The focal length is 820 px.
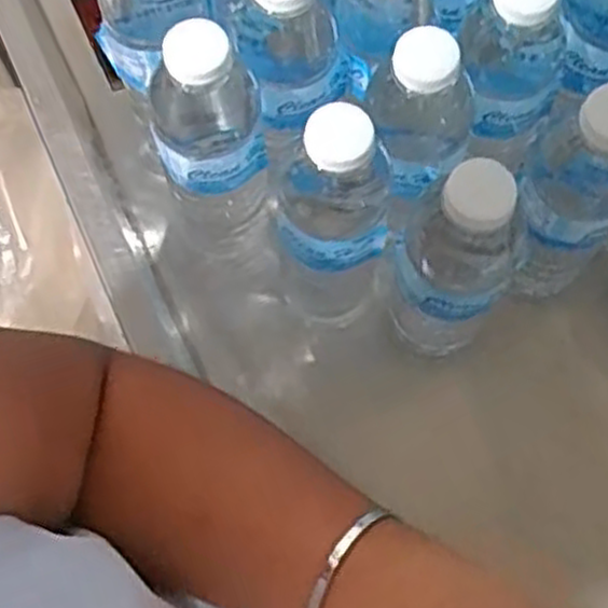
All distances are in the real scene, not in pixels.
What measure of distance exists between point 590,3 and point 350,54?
5.28 inches

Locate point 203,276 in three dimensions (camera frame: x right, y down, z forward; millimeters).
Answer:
(-70, -20, 572)

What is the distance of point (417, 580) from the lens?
12.01 inches

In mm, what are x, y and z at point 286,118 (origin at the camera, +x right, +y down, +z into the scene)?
(-10, -107, 462)

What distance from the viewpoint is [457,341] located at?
1.778 feet

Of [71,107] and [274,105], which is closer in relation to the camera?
[274,105]

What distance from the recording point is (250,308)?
562mm

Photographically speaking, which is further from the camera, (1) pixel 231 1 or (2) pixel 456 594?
(1) pixel 231 1

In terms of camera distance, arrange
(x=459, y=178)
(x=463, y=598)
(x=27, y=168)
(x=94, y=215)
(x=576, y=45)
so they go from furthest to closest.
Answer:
(x=27, y=168) > (x=94, y=215) > (x=576, y=45) > (x=459, y=178) > (x=463, y=598)

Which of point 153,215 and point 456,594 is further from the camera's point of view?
point 153,215

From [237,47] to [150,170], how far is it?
0.561 feet

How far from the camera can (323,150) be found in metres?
0.369

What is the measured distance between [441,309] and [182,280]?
0.210 meters

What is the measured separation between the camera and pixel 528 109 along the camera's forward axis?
45.0 cm

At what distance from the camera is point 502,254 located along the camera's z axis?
1.316 feet

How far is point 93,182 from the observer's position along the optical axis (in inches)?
22.81

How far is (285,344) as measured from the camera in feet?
1.821

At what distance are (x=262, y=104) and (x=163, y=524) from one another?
8.86 inches

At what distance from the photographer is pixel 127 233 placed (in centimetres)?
57.0

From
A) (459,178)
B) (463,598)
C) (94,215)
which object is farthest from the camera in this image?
(94,215)

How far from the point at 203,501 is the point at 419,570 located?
0.088 metres

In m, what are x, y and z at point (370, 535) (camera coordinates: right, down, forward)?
(0.025, 0.085, 0.317)

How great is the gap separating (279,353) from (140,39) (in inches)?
8.77
